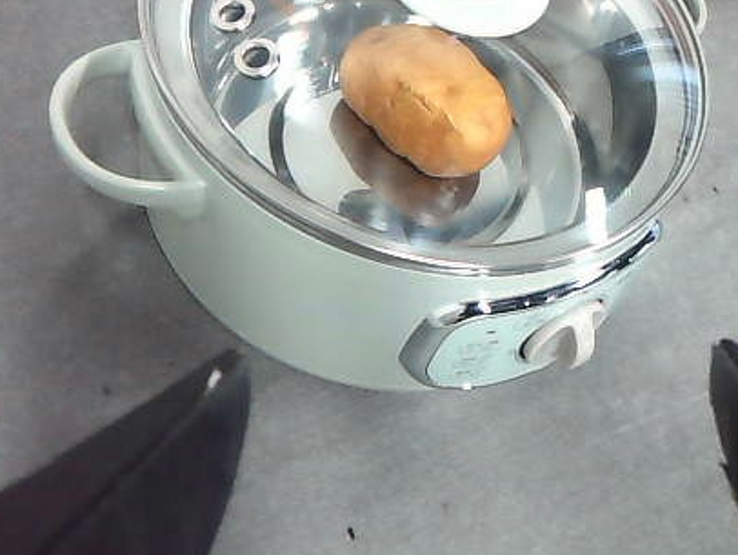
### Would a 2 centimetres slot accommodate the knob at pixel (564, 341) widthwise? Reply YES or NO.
NO

